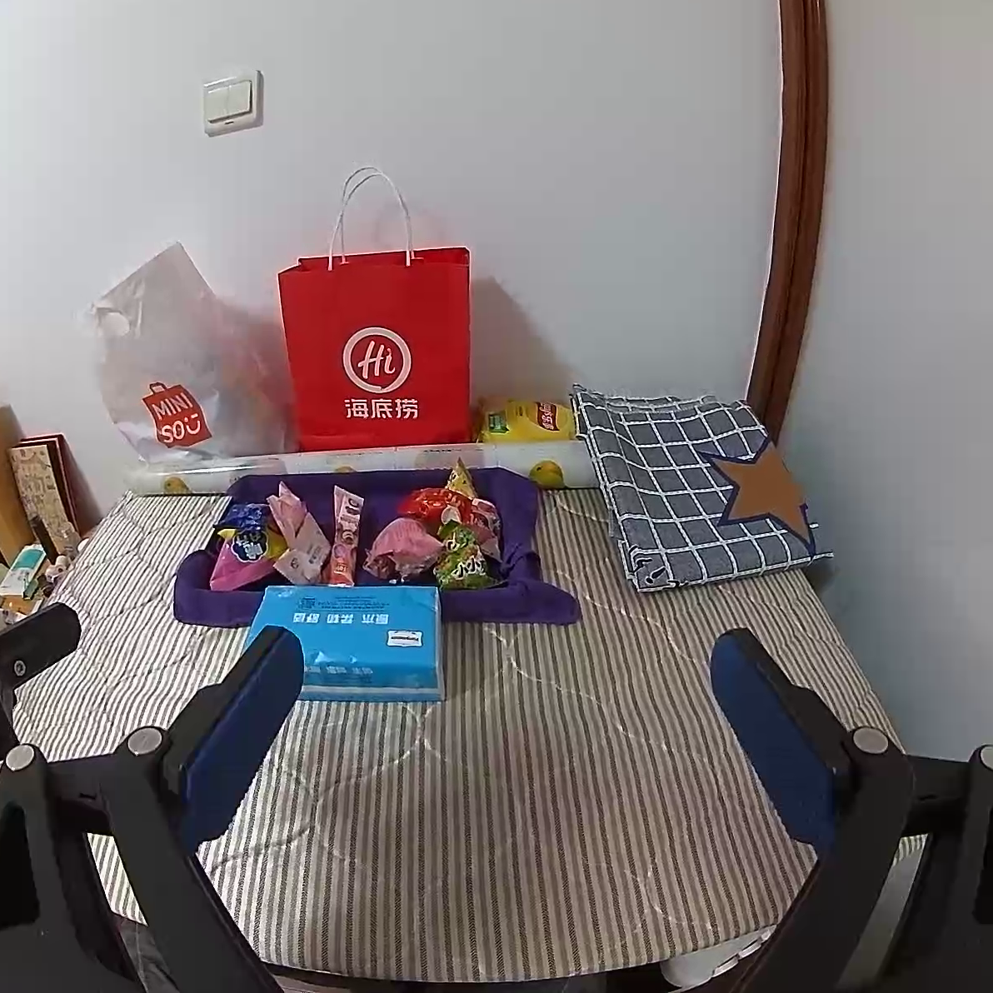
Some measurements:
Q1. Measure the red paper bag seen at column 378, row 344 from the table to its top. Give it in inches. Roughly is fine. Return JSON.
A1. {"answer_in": 11}

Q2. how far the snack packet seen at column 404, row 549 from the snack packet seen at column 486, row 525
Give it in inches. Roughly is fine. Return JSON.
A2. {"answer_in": 4}

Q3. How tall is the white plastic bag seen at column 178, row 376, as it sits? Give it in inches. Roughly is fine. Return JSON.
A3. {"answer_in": 12}

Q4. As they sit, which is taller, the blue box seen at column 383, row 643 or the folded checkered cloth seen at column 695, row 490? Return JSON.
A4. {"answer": "folded checkered cloth"}

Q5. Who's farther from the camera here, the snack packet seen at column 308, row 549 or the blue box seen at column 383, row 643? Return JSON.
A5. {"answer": "snack packet"}

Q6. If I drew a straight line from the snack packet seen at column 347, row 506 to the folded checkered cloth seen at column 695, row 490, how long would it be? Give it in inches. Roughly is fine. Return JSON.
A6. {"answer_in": 16}

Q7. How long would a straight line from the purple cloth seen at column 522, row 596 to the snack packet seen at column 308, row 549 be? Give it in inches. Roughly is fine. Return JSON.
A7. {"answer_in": 8}

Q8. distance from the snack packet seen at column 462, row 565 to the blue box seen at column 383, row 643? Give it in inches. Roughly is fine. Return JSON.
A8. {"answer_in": 5}

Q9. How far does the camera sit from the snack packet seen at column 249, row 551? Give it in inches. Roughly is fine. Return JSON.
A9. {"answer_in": 18}

